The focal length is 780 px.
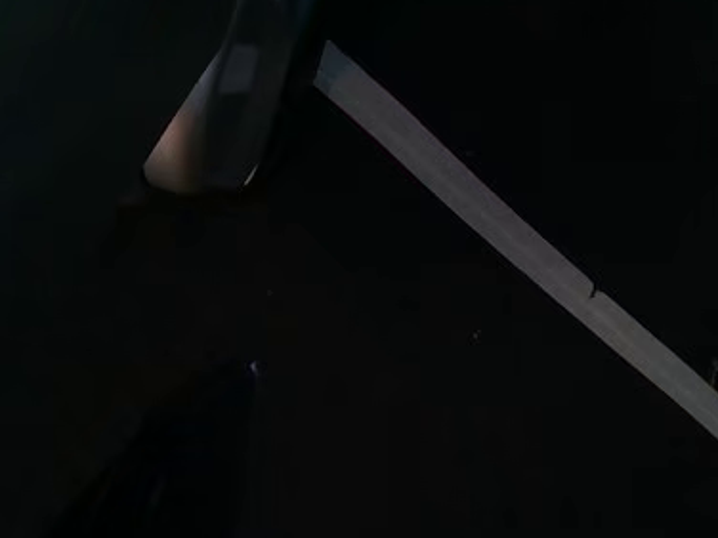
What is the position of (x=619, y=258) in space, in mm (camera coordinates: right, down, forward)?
(208, -9, 602)

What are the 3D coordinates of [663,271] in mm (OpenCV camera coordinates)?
(243, 2, 597)

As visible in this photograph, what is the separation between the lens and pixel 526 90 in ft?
1.983

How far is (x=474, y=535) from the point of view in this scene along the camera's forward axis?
635mm

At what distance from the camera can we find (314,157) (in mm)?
594

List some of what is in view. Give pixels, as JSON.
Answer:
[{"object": "dark rug", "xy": [612, 44]}]

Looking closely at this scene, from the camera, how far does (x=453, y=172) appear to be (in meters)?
0.599

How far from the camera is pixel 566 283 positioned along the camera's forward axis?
1.990 ft

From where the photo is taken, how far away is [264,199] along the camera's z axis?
59.9cm

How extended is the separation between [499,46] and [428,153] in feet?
0.346

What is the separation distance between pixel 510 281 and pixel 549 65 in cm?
17.4

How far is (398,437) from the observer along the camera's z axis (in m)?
0.615

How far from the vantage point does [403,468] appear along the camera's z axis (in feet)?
2.040

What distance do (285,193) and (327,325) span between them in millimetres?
106

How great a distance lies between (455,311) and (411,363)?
0.053 meters
